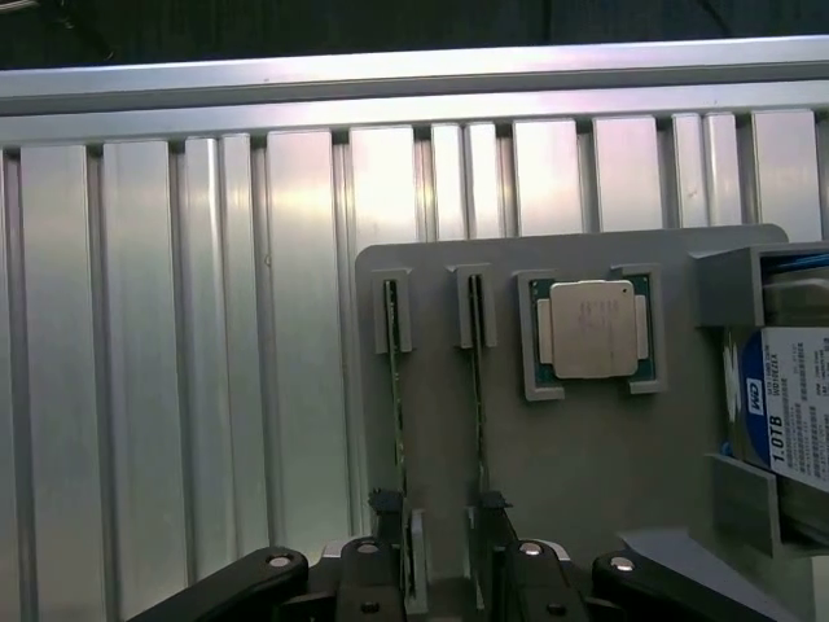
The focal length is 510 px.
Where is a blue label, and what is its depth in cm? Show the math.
Location: (753, 379)
Opposite edges: (750, 339), (757, 457)
Span in the image = sqrt((757 - 750)**2 + (457 - 339)**2) = 118 px
Actual span ~ 5.0 cm
Distance = focal length * actual span / span in the image = 510 * 5.0 / 118 = 21.6 cm
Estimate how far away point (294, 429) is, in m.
0.243
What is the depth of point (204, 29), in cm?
110.7
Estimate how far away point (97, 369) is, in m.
0.243
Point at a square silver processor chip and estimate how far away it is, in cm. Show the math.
Location: (591, 311)
Opposite edges: (591, 282), (596, 378)
Span in the image = sqrt((596 - 591)**2 + (378 - 282)**2) = 96 px
Actual span ~ 4.3 cm
Distance = focal length * actual span / span in the image = 510 * 4.3 / 96 = 22.8 cm
